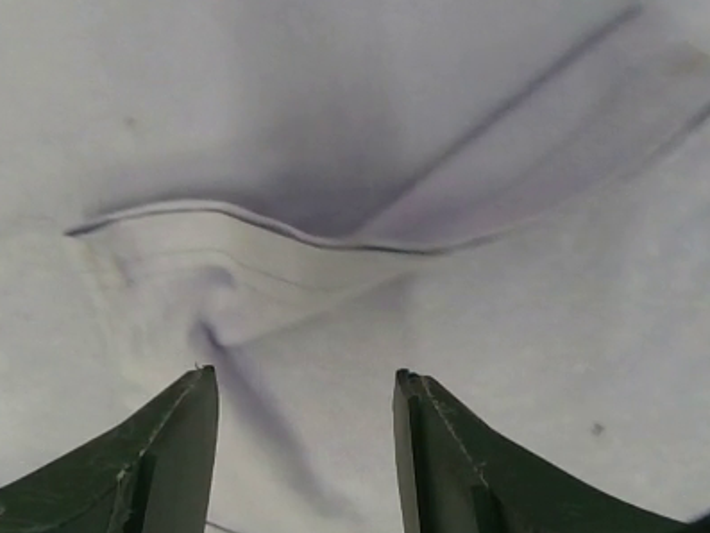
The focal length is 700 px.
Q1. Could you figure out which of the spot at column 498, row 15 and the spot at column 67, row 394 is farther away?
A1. the spot at column 67, row 394

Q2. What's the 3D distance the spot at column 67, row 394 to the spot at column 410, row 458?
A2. 13.5 centimeters

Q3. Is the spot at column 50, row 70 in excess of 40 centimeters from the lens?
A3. no

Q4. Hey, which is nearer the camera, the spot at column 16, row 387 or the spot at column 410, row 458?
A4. the spot at column 410, row 458

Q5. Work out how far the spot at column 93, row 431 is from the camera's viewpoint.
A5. 22.5 centimeters

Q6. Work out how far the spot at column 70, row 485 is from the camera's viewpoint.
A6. 8.3 centimeters

